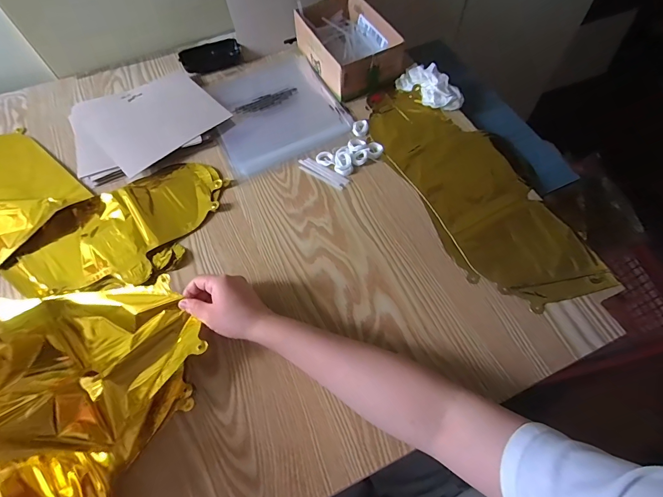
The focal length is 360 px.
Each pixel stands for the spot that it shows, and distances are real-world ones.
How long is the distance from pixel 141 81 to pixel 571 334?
0.818 meters

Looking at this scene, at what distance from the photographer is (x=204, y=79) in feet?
2.245

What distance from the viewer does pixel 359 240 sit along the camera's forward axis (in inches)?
19.92

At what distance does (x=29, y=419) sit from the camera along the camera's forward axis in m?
0.344

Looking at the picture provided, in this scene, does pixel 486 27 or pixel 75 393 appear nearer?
pixel 75 393

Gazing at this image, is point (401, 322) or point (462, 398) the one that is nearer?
point (462, 398)

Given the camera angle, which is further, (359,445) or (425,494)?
(425,494)

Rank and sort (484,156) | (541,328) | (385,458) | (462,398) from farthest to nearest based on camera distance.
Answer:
1. (484,156)
2. (541,328)
3. (385,458)
4. (462,398)

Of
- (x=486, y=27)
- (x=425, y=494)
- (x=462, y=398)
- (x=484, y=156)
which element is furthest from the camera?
(x=486, y=27)

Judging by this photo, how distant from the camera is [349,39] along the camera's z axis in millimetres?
678

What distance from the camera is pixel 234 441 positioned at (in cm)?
39.3

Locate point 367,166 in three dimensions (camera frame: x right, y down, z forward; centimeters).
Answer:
(5.6, -12.9, 56.7)

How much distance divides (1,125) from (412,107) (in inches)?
28.46

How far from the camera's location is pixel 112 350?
0.423 m

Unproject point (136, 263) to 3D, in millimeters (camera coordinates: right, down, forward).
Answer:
(-262, 21, 489)

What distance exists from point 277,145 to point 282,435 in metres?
0.427

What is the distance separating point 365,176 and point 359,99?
169 millimetres

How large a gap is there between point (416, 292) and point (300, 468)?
0.242 metres

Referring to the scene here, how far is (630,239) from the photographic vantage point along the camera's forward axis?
0.852m

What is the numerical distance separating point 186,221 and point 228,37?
41.5 cm

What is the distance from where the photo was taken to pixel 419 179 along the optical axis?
0.545 metres

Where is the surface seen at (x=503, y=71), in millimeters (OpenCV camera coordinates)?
(566, -582, 1184)

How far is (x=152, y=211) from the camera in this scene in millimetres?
531
